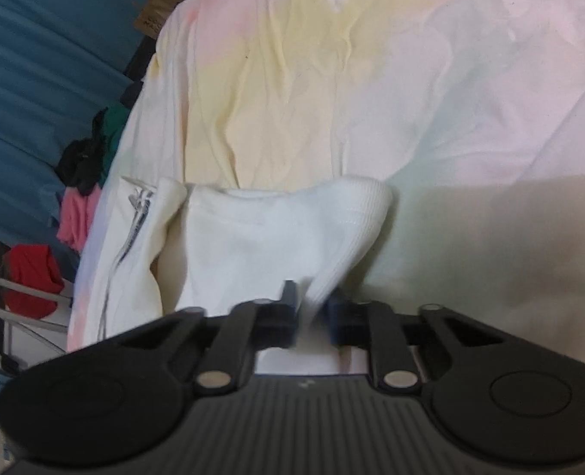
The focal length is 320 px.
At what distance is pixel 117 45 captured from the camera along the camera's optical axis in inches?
52.06

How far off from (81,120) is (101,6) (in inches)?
26.86

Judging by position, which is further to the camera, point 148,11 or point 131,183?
point 148,11

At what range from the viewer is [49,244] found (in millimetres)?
1287

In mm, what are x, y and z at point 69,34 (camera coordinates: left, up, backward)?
(1227, 1060, -1128)

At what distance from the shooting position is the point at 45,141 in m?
1.219

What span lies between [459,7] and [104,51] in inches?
71.91

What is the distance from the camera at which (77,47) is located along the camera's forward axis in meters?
1.183

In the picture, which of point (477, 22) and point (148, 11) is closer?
point (477, 22)

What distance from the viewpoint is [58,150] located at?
127.4 cm

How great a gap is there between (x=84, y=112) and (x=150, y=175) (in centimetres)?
140.9

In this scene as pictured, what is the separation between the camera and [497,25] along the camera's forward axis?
0.128 m

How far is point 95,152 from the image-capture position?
1102 mm

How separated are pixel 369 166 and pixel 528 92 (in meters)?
0.103

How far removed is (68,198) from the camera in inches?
48.88

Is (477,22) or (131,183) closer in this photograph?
(477,22)

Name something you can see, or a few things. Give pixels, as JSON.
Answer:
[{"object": "pastel bedsheet", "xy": [389, 74]}, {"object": "white trousers", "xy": [268, 233]}]

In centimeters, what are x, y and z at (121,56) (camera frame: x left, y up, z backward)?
(95.7, 97.7, -135.7)
